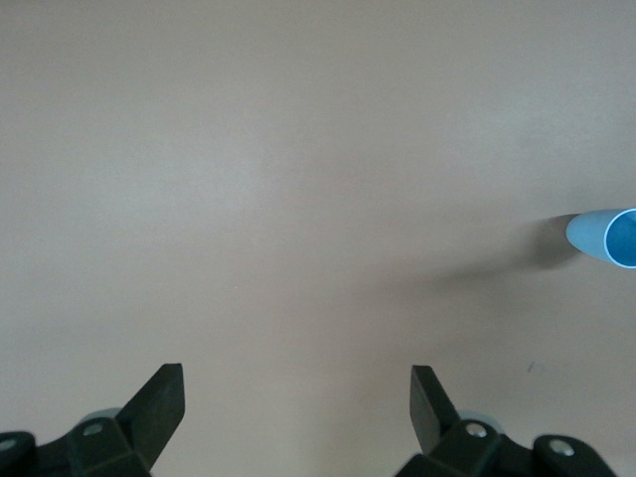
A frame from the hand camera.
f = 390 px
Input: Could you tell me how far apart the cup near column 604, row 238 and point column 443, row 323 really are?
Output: 25.1 centimeters
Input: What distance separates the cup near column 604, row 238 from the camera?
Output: 49.5 centimeters
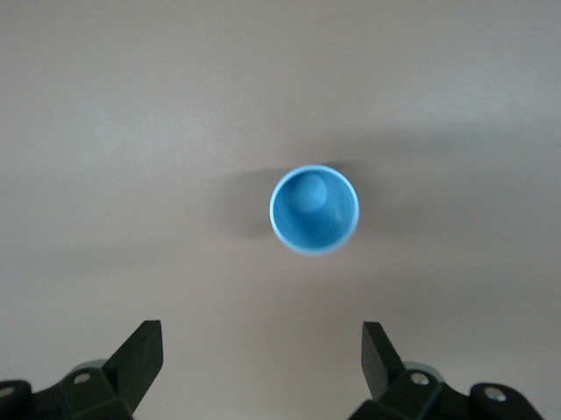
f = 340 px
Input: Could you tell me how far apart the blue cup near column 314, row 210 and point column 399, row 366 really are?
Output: 28.3 centimeters
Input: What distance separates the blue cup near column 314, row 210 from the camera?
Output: 39.3 centimeters
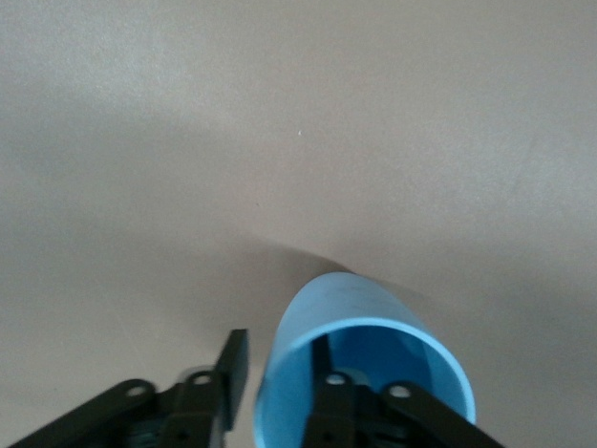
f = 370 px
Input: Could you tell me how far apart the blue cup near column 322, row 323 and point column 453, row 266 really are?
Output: 12.7 centimeters
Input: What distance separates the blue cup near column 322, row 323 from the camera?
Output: 12.0 centimeters
